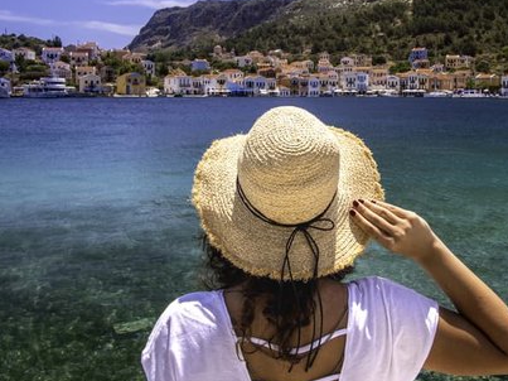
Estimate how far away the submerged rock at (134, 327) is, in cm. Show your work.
Edge pixels: (113, 329), (155, 321)
True size ≈ 38.6 cm
Size in the image = sqrt((155 - 113)^2 + (329 - 321)^2) = 43 px
Focal length ≈ 590 px
Distance = focal length * true size / size in the image = 590 * 38.6 / 43 = 529.6 cm
